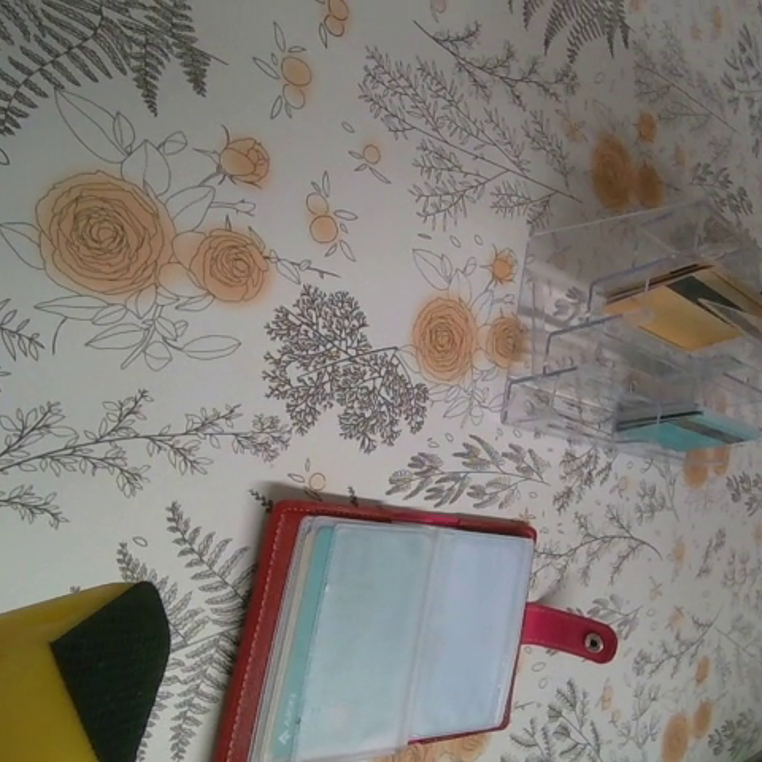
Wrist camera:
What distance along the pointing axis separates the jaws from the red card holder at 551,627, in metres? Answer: 0.174 m along the approach axis.
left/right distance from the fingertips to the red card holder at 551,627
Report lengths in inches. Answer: About 2.0 in to the right, I think.
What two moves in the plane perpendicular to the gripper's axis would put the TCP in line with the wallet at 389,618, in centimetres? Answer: It's 2.9 cm to the left and 13.3 cm down in the gripper's frame.
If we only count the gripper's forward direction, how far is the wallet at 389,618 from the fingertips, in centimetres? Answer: About 12.3 cm.
